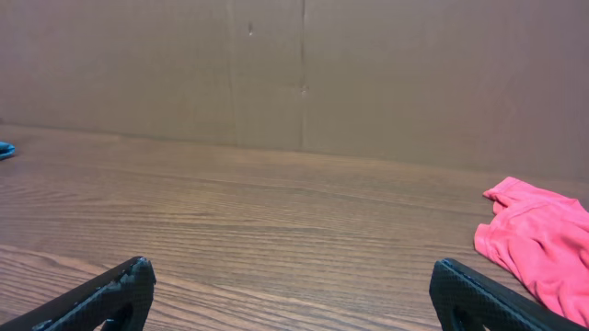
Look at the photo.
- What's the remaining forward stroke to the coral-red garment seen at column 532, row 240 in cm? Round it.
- Around 23 cm.
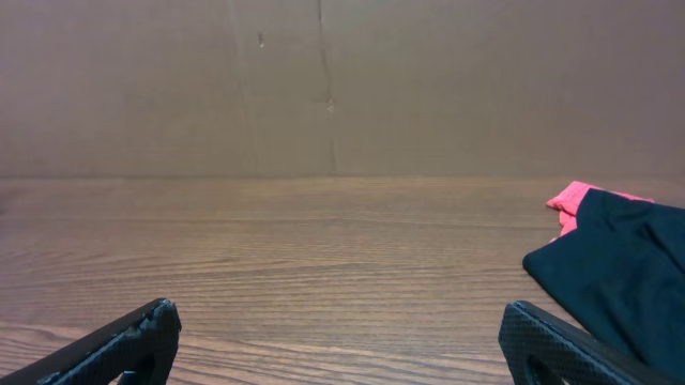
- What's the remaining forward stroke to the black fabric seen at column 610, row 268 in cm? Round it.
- Around 21 cm.
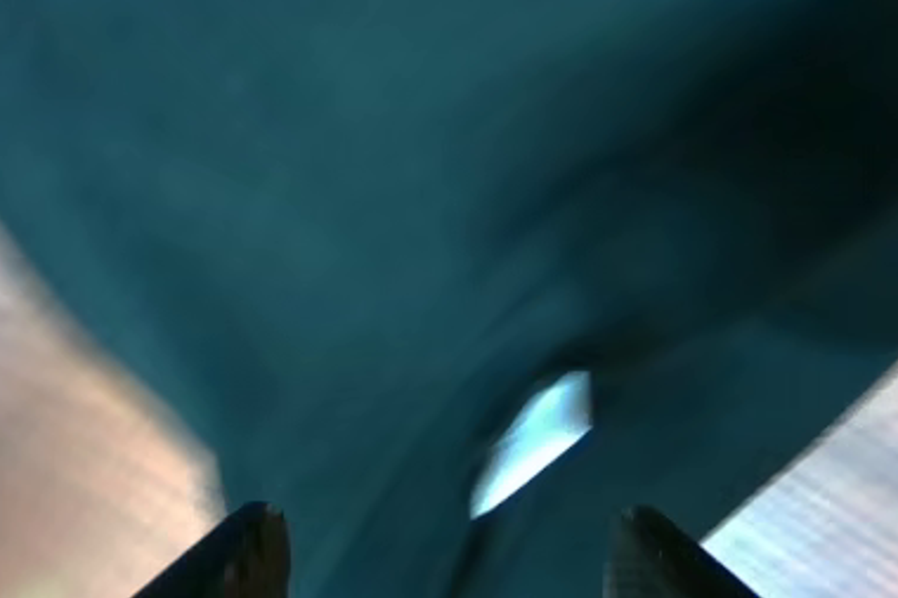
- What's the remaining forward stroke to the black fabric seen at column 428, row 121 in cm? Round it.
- Around 11 cm.
